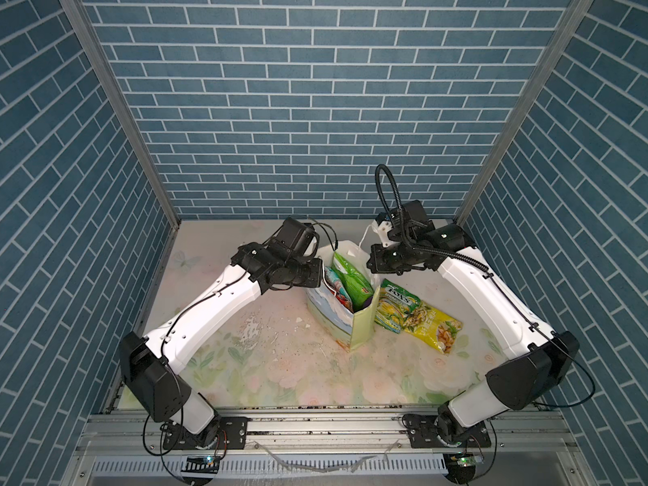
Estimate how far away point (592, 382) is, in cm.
41.9
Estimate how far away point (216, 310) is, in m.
0.46
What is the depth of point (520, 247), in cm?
92.1
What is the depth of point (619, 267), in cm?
63.7
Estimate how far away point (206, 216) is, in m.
1.27
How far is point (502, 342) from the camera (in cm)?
46.5
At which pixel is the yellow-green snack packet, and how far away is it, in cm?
(425, 322), 91.2 cm
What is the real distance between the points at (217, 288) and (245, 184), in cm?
72.6
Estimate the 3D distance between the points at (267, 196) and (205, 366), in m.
0.65
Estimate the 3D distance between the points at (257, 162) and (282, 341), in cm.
61.6
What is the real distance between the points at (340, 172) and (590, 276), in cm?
75.0
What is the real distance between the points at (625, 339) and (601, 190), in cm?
32.6
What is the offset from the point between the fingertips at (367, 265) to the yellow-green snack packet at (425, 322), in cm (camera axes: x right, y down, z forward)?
20.1, 18.2, 12.4
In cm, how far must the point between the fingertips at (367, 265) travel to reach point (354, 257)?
6.3
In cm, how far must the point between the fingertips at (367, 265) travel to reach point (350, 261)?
8.5
